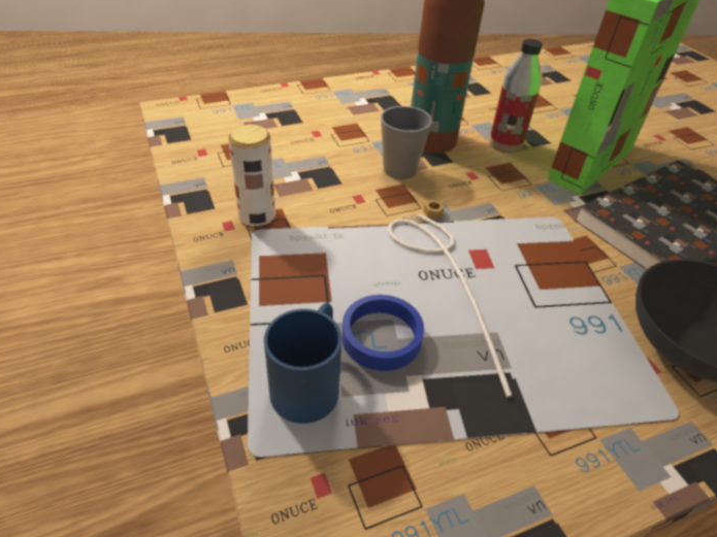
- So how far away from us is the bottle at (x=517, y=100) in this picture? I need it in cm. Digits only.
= 87.6
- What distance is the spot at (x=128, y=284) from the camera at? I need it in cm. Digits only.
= 149.2
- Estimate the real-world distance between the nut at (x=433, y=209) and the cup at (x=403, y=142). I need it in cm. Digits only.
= 11.1
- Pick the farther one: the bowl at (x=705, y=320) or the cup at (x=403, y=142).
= cup
